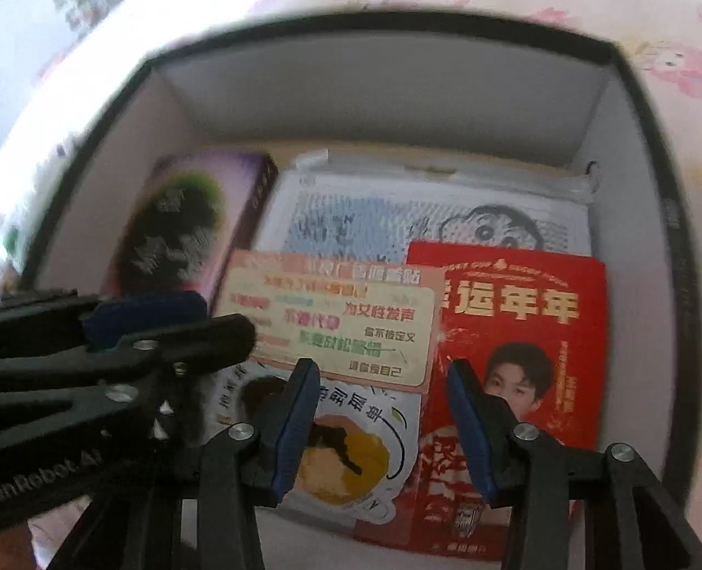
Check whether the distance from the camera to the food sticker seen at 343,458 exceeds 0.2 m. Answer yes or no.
No
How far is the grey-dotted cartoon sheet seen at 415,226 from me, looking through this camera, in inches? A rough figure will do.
Looks like 6 in.
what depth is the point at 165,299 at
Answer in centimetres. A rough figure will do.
The point at 165,299 sits about 13 cm away.
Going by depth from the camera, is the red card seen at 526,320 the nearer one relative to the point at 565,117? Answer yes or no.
Yes
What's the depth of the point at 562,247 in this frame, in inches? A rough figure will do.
Depth: 5 in.
